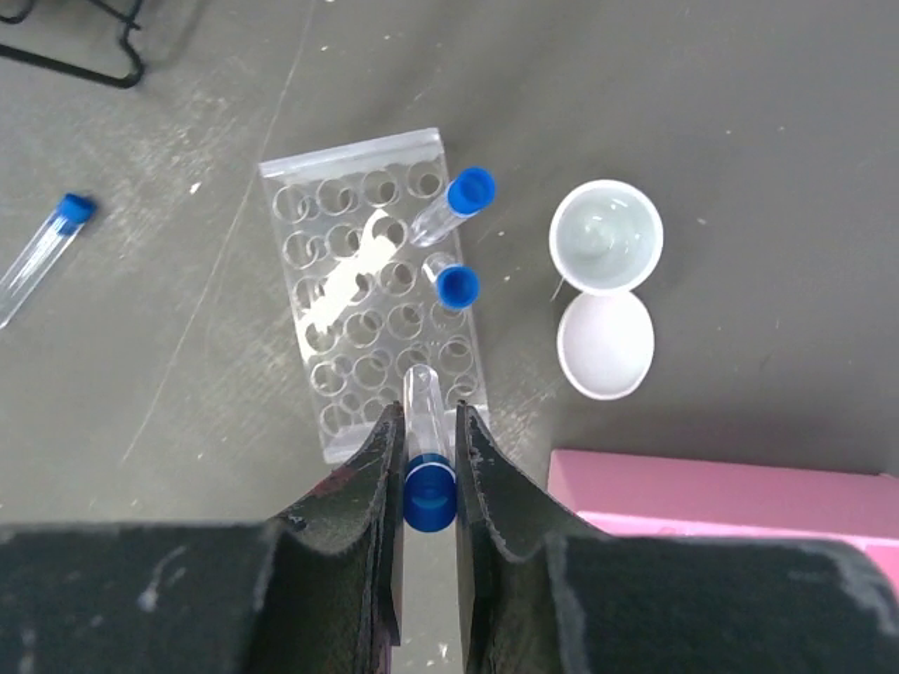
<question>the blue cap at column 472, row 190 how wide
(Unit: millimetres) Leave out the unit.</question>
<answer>16</answer>
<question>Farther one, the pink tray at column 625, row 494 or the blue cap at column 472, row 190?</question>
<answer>pink tray</answer>
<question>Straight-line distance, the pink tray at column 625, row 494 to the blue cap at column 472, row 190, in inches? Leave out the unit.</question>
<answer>5.4</answer>
